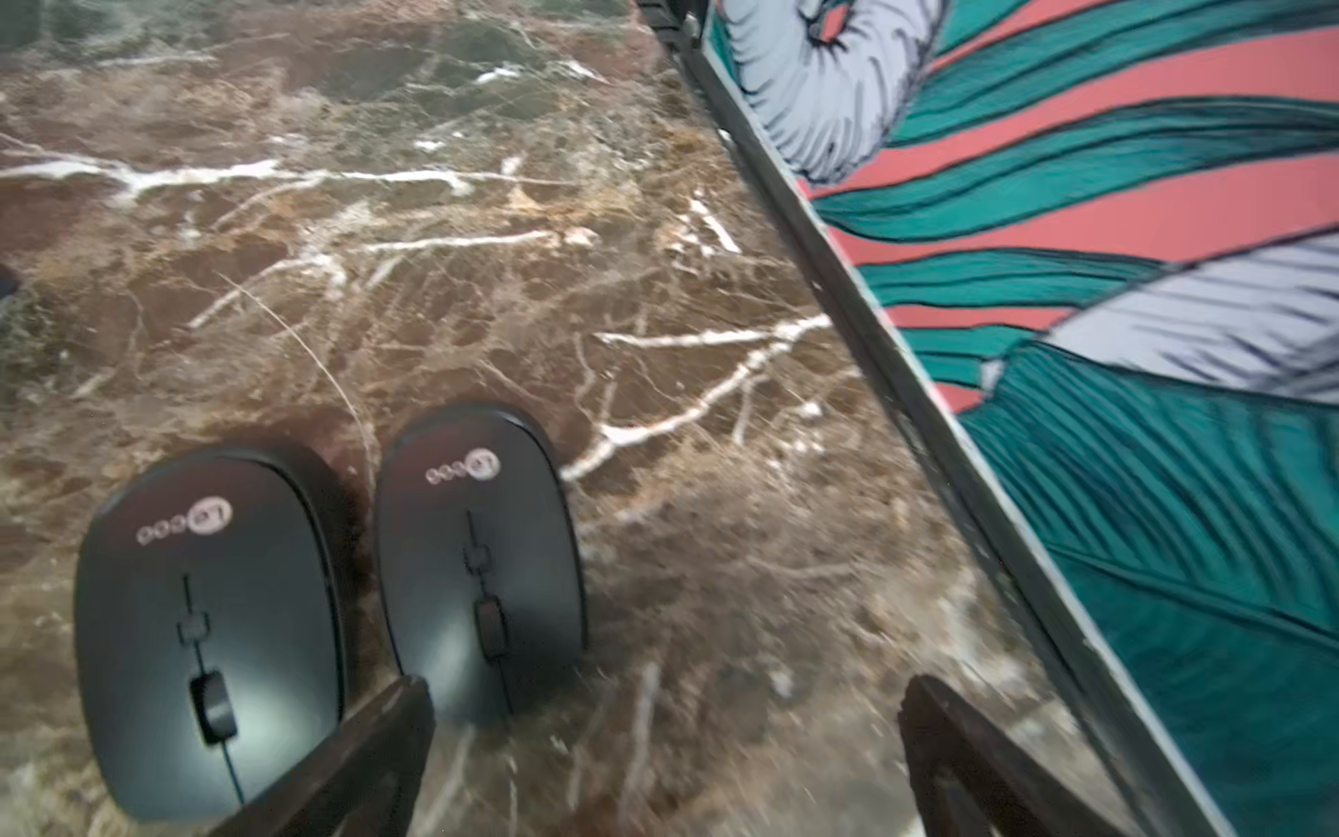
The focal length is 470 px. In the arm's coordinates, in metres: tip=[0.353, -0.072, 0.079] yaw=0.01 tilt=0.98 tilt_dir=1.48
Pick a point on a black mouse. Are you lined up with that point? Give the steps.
Black mouse: pixel (476, 542)
Where the gripper would land if it went straight down: (634, 703)
Offset right in the image ≈ -0.051 m
Offset up in the image ≈ 0.037 m
Image right, in the arm's axes = (cos(yaw), sin(yaw)) = (cos(0.01), sin(0.01)) = (1.000, 0.010)
Image up, in the arm's axes = (-sin(yaw), cos(yaw)) = (-0.010, 1.000)
Move = offset right × image right + offset up × image up = -0.051 × (1.000, 0.010) + 0.037 × (-0.010, 1.000) = (-0.051, 0.036) m
New position = tip + move = (0.353, -0.072) + (-0.051, 0.036) = (0.302, -0.036) m
Length of the move = √((-0.051)² + 0.036²) = 0.062 m
Lined up (within 0.02 m)? 0.062 ≥ 0.02, so no
